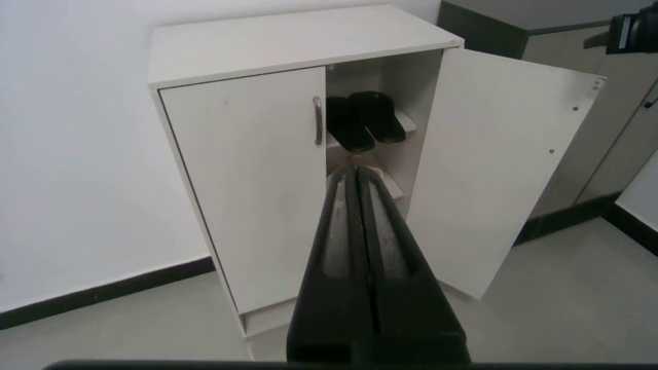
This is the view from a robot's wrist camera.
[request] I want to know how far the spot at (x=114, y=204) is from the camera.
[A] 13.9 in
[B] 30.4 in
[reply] B
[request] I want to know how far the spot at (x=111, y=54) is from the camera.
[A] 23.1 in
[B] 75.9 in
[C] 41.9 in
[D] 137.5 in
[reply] A
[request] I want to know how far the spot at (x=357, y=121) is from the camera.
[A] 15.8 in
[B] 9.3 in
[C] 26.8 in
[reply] C
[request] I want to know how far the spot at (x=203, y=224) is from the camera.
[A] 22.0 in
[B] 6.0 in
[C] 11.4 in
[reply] A
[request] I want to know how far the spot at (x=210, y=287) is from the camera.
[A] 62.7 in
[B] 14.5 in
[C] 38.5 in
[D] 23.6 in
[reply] C
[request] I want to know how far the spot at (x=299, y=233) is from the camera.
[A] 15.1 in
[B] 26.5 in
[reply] B
